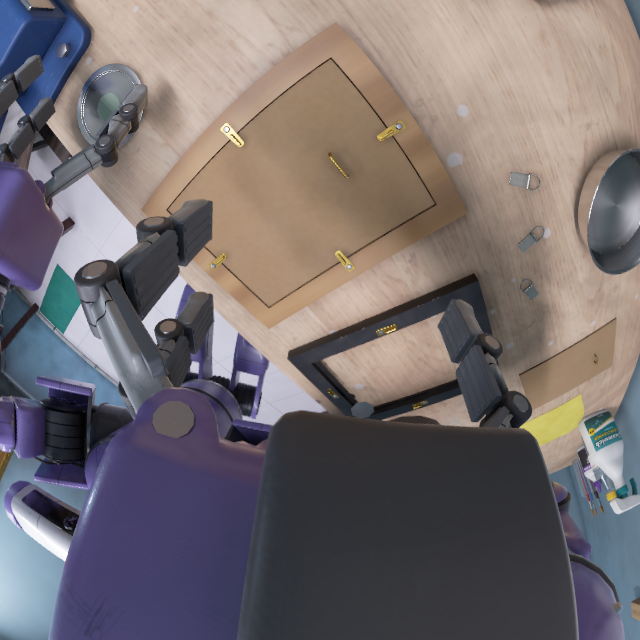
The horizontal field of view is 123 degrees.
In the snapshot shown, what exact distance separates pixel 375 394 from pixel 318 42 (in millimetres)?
439

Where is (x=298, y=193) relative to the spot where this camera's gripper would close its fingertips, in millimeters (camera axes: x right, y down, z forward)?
(-25, -92, 85)

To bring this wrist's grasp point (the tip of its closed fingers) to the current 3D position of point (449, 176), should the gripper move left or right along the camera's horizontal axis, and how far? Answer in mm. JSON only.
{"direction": "right", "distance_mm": 110}

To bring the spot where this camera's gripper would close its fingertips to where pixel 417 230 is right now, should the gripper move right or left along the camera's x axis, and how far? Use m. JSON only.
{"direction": "right", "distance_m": 0.081}

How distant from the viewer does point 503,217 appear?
24.7cm

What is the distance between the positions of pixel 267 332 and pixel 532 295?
1.105ft

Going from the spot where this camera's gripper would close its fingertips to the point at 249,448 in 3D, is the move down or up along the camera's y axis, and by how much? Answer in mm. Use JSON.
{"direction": "down", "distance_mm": 38}

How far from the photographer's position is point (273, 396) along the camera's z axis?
1.996 m

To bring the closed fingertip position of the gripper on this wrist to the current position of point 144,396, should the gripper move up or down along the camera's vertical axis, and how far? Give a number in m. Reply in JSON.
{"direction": "down", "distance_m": 0.032}

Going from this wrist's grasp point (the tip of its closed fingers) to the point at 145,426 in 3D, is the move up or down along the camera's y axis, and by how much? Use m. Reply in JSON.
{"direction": "down", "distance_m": 0.034}

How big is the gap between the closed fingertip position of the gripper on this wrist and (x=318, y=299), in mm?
178

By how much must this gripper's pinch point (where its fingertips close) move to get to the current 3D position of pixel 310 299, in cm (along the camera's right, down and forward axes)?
(-1.7, -0.5, 15.8)

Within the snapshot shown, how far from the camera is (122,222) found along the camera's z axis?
1.186 m

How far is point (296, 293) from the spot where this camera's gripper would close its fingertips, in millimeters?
158

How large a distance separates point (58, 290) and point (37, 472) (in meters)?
1.844

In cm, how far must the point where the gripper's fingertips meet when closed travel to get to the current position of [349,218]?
12.4

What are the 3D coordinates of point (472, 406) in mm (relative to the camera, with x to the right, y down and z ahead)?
(67, 38, 115)

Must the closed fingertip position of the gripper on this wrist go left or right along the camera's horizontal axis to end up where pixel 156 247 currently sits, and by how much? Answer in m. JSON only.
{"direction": "left", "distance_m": 0.061}

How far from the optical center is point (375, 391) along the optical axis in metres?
0.436

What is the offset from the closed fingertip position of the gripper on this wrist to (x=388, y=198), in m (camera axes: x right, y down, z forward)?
(0.052, -0.088, 0.082)
